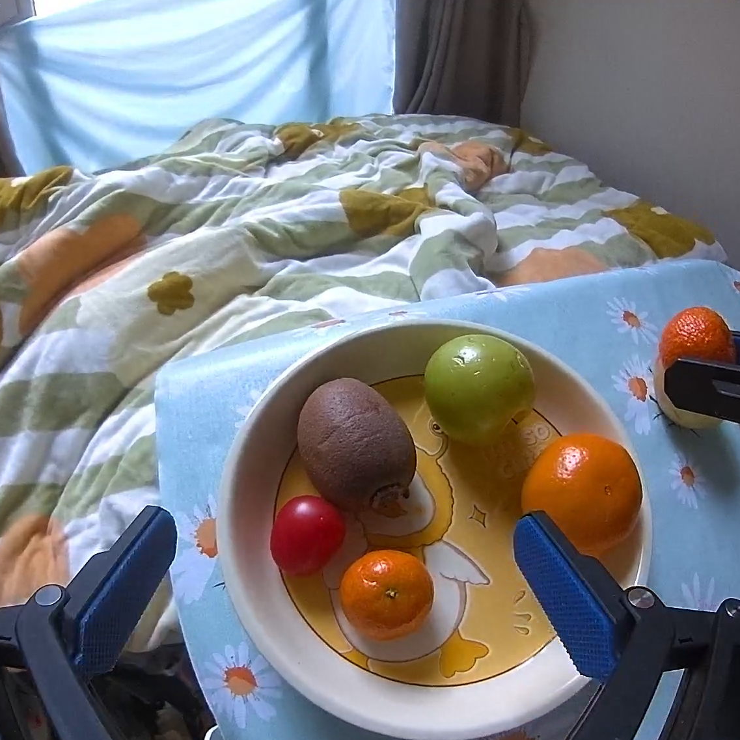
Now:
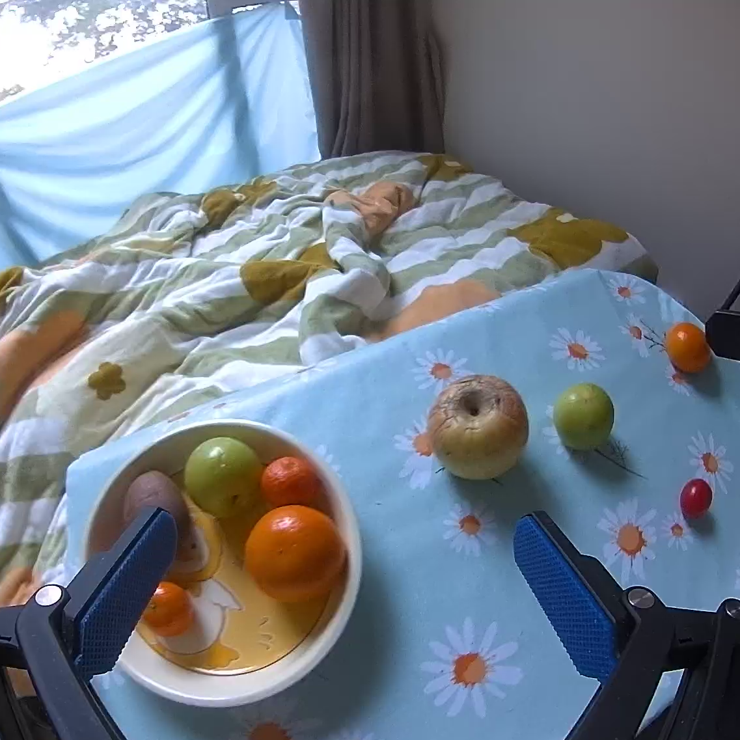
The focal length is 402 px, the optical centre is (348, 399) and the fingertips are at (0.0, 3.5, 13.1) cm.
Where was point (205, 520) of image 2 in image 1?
[421, 456]
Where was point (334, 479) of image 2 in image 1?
[604, 406]
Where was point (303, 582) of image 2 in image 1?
[621, 529]
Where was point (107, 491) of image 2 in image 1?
[266, 402]
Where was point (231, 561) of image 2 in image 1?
[467, 515]
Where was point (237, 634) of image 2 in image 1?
[483, 620]
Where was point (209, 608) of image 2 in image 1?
[442, 585]
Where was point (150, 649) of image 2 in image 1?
[339, 657]
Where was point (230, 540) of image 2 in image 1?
[466, 483]
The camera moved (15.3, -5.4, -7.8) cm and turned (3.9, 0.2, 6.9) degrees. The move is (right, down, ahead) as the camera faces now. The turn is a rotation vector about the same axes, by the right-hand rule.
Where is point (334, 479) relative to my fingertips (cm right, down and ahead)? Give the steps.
Same point in image 1: (604, 406)
Lens distortion: too large to triangulate
Depth: about 27.0 cm
Right of the camera = (x - centre x) * depth / focal length = (334 - 348) * 27.0 / 402 = -0.9 cm
Down from the camera = (y - centre y) * depth / focal length = (479 - 399) * 27.0 / 402 = 5.4 cm
Offset = (right, down, depth) - fingertips = (-0.9, 5.4, 27.0) - (0.0, 3.5, 13.1) = (-0.9, 1.9, 13.9) cm
Between the fingers? no
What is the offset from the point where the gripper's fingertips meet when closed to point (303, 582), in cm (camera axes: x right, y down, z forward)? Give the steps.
Same point in image 1: (621, 529)
Lens distortion: too large to triangulate
Depth: about 21.6 cm
Right of the camera: about -2.6 cm
Down from the camera: about 10.7 cm
Offset = (right, down, depth) - fingertips = (-2.6, 10.7, 21.6) - (0.0, 3.5, 13.1) = (-2.6, 7.2, 8.5) cm
Between the fingers? no
